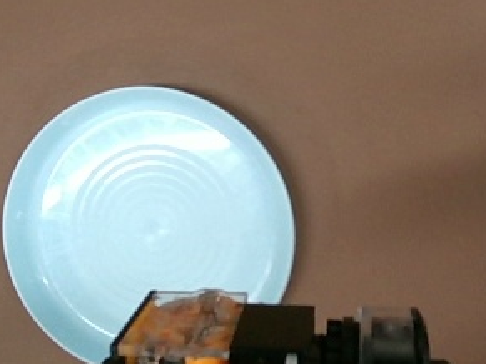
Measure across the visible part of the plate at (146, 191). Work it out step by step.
True span ≈ 18.3 cm
Opposite edges: (7, 260), (277, 167)
Span in pixels = √((277 - 7)² + (260 - 167)²) = 286 px
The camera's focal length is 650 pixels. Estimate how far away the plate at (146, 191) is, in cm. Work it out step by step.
Distance = focal length · true span / span in pixels = 650 · 18.3 / 286 = 41.6 cm
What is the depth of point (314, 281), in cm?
42.2
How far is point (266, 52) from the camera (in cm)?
41.1
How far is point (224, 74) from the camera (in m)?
0.414
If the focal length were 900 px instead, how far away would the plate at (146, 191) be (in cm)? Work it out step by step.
Distance = focal length · true span / span in pixels = 900 · 18.3 / 286 = 57.6 cm
